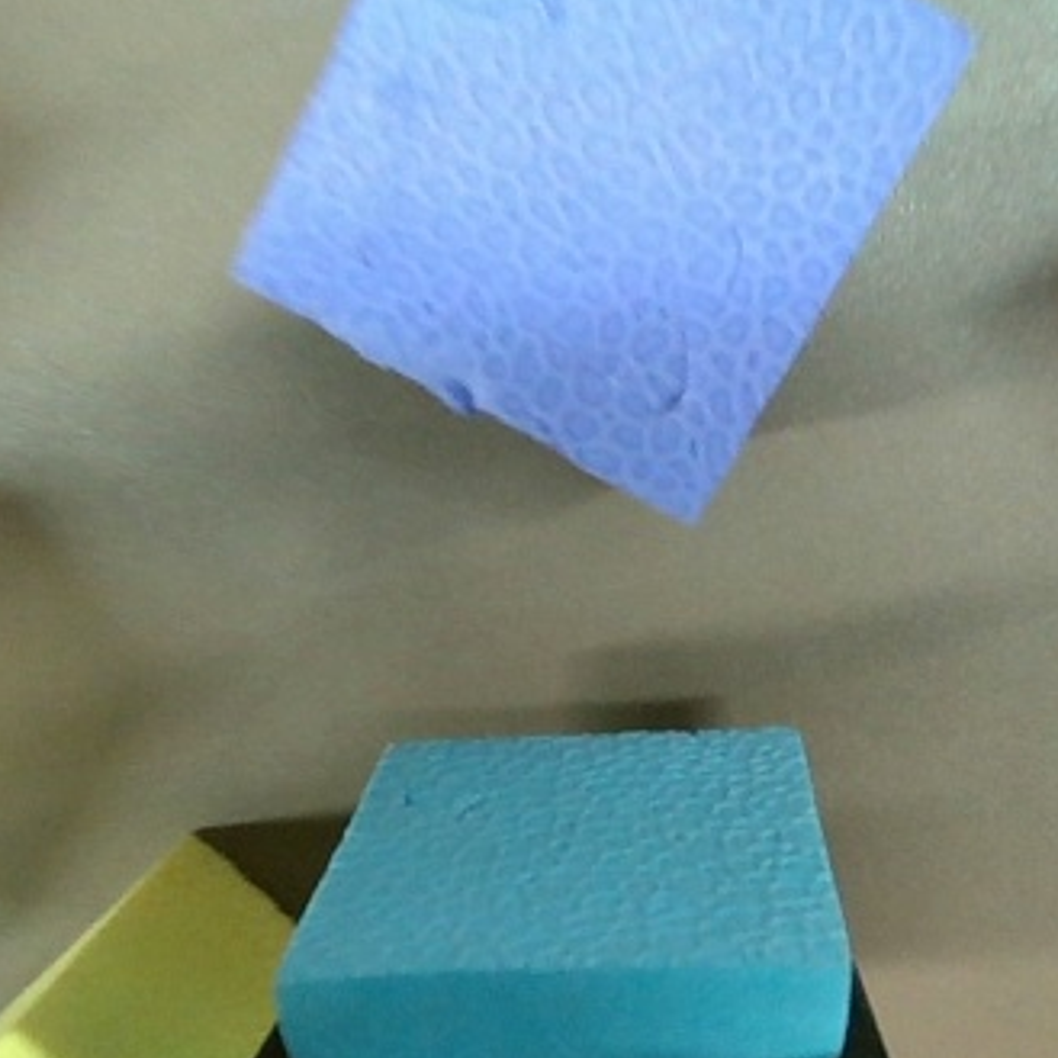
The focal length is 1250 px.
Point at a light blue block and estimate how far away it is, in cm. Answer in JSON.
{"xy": [619, 114], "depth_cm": 13.0}
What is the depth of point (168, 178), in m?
0.193
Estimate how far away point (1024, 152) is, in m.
0.187
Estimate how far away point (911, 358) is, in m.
0.195
